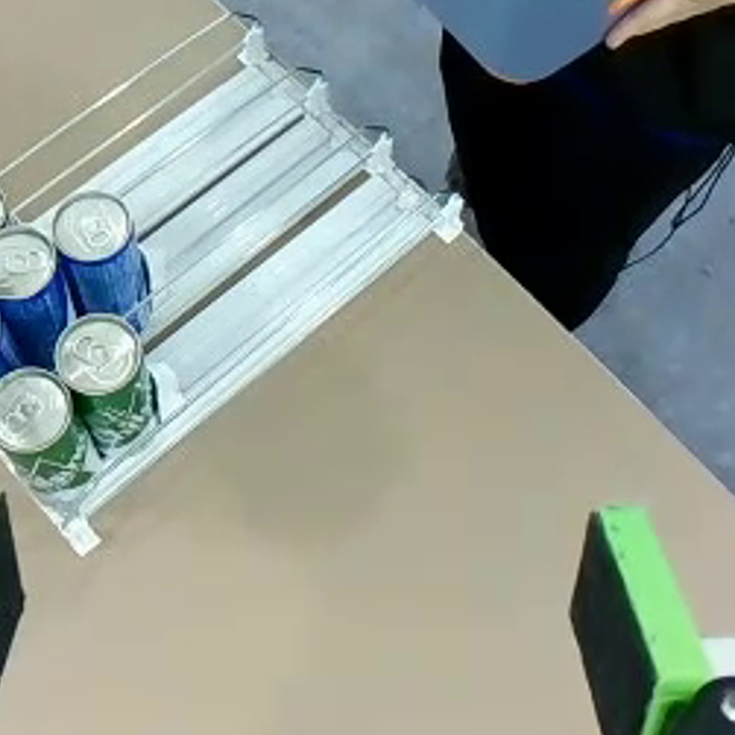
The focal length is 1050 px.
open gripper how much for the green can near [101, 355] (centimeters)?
I'd say 4.5 cm.
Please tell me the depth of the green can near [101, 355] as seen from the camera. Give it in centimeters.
I'd estimate 61.4 cm.
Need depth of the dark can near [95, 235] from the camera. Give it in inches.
Maybe 25.8 in.
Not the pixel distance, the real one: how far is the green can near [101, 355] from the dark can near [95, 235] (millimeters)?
~83 mm
